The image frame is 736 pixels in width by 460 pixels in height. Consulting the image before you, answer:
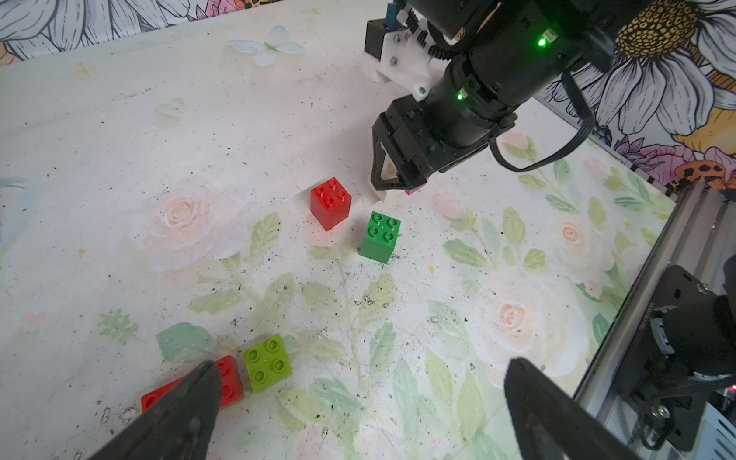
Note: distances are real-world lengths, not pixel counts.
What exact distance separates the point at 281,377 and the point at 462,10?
0.27m

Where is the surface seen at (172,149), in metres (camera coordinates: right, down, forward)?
(-0.233, -0.091, 0.346)

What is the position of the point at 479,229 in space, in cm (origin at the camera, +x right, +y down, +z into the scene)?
(13.5, -0.2, 35.8)

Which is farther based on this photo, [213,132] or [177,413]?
[213,132]

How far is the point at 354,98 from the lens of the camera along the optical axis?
43.8 centimetres

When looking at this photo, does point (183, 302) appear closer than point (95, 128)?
Yes

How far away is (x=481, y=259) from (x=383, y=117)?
0.19 m

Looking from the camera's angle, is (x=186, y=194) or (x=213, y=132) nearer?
(x=186, y=194)

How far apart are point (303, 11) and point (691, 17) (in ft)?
1.96

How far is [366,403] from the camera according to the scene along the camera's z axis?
25.7cm

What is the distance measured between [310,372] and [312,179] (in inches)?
7.82

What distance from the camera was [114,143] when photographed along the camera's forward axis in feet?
1.11

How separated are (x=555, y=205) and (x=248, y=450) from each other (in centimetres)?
42.3

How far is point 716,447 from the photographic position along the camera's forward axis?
0.28 meters

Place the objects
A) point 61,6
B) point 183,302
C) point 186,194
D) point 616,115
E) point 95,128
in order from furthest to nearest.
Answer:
point 616,115 → point 61,6 → point 95,128 → point 186,194 → point 183,302

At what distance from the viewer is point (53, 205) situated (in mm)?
293

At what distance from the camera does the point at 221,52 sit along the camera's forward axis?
1.446 feet

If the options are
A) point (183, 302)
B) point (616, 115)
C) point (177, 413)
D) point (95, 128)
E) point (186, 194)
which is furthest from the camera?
point (616, 115)

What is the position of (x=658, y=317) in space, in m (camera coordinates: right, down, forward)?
(0.310, 0.087, 0.321)

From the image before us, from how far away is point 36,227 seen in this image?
0.920ft

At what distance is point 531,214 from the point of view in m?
0.38

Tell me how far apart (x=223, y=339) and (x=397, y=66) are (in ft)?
0.91

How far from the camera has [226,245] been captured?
301 millimetres
